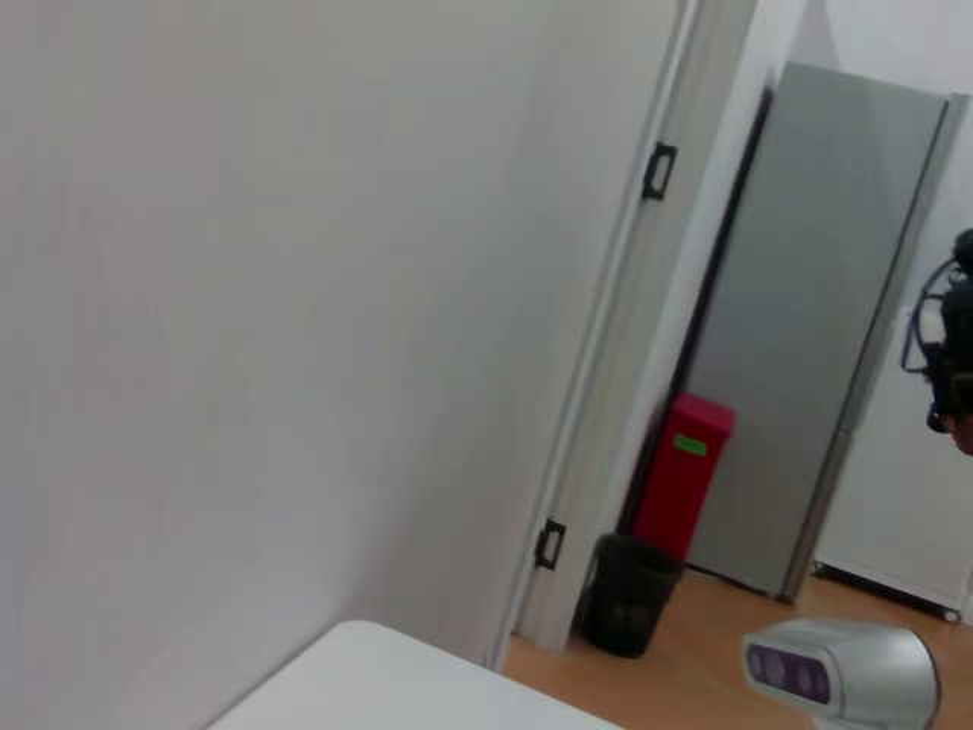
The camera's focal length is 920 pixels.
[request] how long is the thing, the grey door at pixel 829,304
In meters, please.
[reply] Looks like 1.6 m.
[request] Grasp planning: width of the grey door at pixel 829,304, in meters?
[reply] Best guess: 0.5 m.
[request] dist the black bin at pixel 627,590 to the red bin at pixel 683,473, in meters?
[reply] roughly 0.5 m
